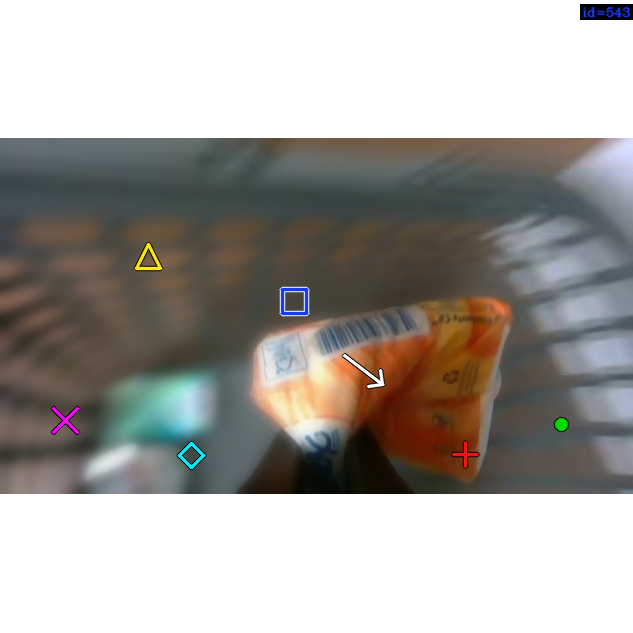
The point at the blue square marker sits 25.3 cm from the camera.
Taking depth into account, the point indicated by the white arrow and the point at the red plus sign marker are 4.4 cm apart.
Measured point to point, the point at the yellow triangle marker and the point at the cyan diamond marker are 21.1 cm apart.
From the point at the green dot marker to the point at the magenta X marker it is 39.5 cm.
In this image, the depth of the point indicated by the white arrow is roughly 7.7 cm.
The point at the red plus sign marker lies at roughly 9.7 cm from the camera.
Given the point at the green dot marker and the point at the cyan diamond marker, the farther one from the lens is the point at the cyan diamond marker.
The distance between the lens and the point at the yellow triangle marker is 16.9 cm.
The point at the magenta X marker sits 25.1 cm from the camera.
